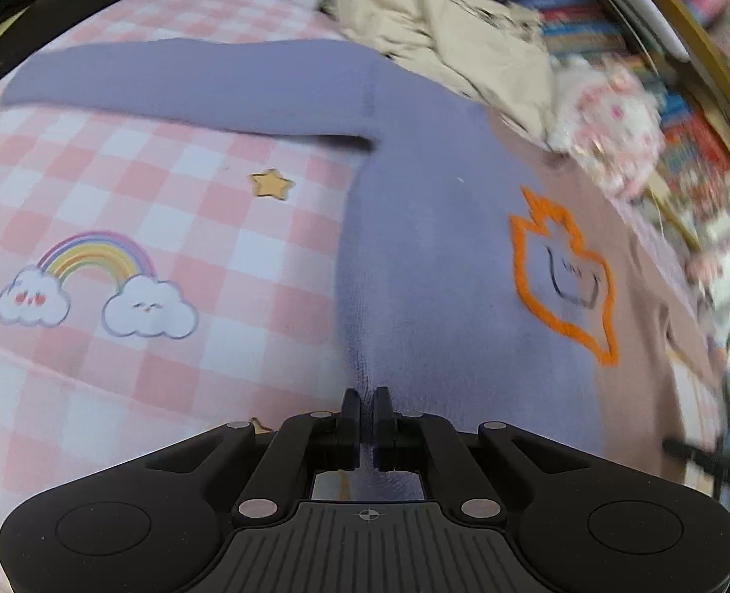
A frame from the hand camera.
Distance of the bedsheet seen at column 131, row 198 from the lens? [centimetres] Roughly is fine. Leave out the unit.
18

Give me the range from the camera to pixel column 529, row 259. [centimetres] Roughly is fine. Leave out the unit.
27

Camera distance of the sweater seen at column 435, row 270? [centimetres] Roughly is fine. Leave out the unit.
22

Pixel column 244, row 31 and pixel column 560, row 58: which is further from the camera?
pixel column 560, row 58

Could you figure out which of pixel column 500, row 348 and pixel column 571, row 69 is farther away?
pixel column 571, row 69

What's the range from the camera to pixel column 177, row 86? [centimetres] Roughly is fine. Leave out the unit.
23

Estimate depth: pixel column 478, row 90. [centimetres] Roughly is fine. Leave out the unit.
42

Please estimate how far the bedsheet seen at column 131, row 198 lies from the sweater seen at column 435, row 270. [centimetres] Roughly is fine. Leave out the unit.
18

